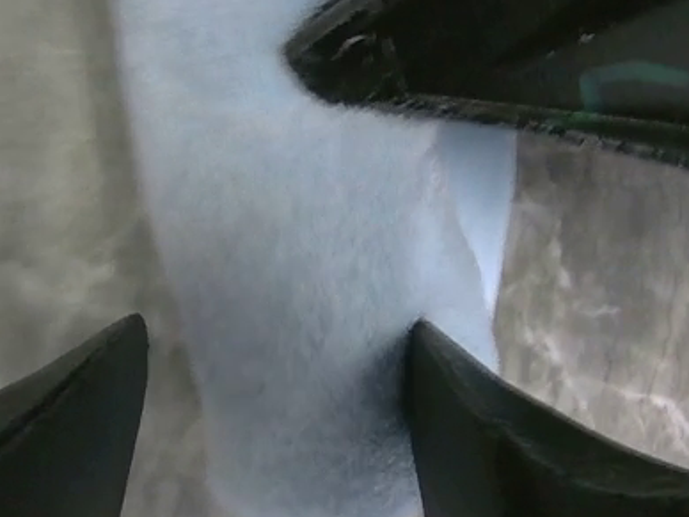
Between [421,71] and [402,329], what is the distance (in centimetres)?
6.3

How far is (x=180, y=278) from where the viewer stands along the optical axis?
0.528 ft

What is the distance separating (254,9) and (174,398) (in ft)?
0.327

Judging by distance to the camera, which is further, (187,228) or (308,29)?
(187,228)

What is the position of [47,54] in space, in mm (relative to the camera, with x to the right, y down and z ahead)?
(-64, -44, 144)

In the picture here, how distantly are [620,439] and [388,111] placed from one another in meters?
0.170

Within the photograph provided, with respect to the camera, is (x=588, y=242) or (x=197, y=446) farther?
(x=588, y=242)

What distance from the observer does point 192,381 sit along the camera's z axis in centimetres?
18.1

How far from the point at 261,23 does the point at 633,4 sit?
71mm

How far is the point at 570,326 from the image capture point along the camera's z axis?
229 millimetres

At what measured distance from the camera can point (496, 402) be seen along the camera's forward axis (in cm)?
10.0

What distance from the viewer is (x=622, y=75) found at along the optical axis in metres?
0.117

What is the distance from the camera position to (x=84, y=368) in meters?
0.110

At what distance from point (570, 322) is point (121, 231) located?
0.473 feet

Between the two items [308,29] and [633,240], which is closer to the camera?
[308,29]

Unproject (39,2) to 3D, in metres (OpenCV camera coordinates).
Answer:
(-0.064, -0.054, 0.141)

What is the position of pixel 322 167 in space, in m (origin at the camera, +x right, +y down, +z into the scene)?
(-0.005, -0.020, 0.152)

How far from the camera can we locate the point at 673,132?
0.121 m

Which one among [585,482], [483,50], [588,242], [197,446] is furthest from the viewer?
[588,242]

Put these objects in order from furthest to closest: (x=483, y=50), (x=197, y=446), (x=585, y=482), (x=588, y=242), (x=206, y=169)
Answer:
(x=588, y=242), (x=197, y=446), (x=206, y=169), (x=483, y=50), (x=585, y=482)

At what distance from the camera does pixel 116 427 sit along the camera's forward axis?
0.108 meters

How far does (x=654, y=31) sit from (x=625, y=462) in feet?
0.223

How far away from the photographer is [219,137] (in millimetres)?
149
